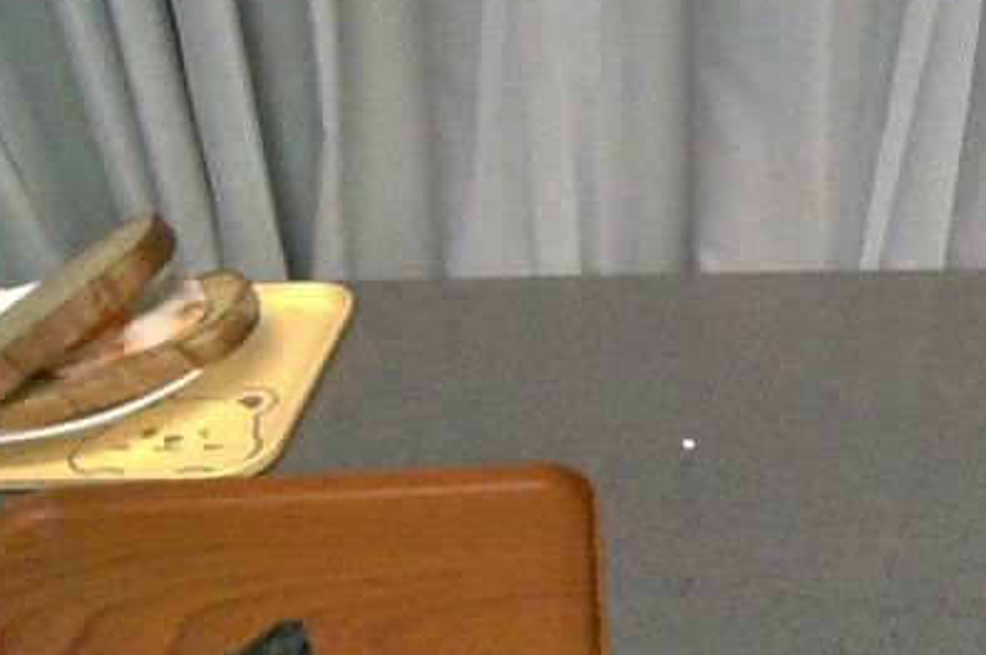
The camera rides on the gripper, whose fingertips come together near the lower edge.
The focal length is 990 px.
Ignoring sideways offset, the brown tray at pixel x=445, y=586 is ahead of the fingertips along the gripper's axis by 28.1 cm.
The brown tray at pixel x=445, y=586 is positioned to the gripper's left.
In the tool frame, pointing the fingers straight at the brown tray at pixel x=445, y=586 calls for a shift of 9.9 cm to the left and 22.0 cm down.
